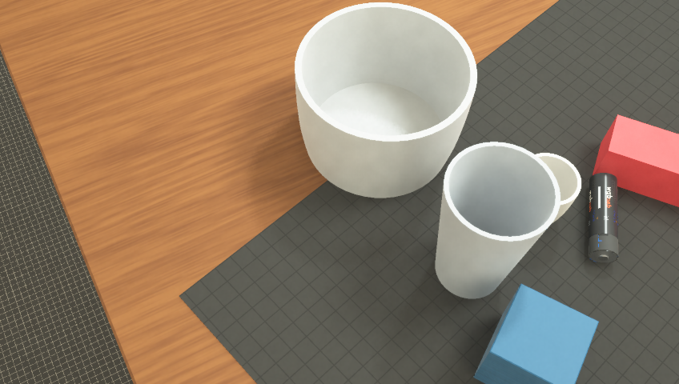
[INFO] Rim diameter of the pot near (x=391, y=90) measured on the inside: 0.125 m
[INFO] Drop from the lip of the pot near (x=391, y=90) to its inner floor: 0.084 m
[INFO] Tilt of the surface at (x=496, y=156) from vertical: 6 degrees
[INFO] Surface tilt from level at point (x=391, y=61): 84 degrees
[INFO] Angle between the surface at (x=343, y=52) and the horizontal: 87 degrees
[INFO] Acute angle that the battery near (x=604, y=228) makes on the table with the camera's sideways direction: 79 degrees
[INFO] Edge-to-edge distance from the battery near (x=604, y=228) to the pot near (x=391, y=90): 0.111 m
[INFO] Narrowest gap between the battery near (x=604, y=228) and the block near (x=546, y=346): 0.072 m
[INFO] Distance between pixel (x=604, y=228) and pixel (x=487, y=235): 0.157 m
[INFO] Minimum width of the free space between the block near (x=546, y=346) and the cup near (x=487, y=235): 0.012 m
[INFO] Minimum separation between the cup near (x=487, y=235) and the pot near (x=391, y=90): 0.037 m
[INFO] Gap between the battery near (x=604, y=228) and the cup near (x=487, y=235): 0.064 m
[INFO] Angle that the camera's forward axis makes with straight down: 32 degrees
